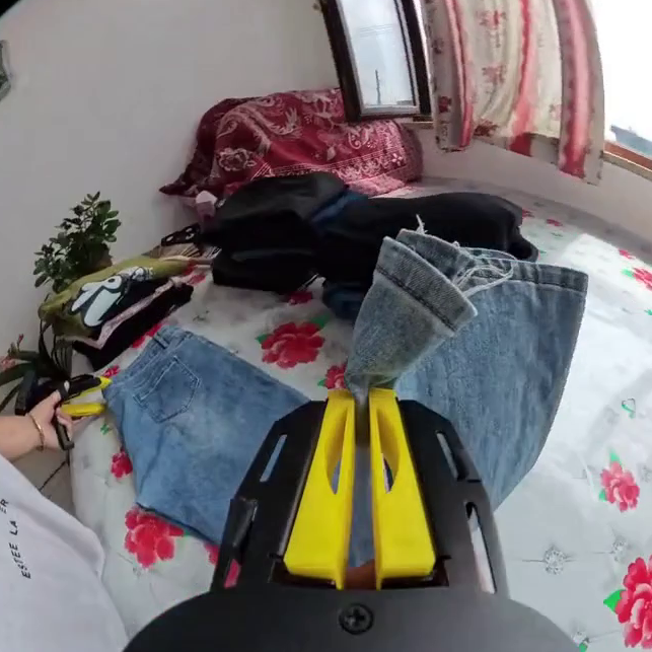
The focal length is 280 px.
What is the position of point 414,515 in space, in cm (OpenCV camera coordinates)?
(2.2, 4.6, 5.7)

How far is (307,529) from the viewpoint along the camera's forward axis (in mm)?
57

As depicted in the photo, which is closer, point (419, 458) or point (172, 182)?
point (419, 458)

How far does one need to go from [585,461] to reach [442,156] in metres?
1.711

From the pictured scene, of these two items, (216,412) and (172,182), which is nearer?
(216,412)

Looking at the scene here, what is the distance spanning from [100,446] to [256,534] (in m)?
0.646

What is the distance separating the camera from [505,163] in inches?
47.31

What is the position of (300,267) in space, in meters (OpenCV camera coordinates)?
(-0.065, -0.150, 0.724)

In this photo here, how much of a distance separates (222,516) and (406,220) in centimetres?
49.9

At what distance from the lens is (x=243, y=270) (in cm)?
80.8

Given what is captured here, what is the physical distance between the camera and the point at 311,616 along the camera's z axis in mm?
33

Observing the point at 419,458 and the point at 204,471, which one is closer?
the point at 419,458

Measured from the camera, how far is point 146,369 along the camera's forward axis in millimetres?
556

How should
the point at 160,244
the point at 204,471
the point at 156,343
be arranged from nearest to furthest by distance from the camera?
the point at 204,471
the point at 156,343
the point at 160,244

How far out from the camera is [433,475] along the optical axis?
2.71 inches

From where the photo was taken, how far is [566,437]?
0.302m

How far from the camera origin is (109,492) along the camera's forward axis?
1.219ft

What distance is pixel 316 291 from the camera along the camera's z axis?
0.733 m

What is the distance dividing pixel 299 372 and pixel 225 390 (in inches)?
5.39

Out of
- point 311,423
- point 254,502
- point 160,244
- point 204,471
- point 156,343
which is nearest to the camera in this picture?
point 254,502

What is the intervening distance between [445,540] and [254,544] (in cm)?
4.7

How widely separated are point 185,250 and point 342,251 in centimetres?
90.8

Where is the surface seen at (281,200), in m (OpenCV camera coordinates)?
(-0.105, -0.297, 0.648)
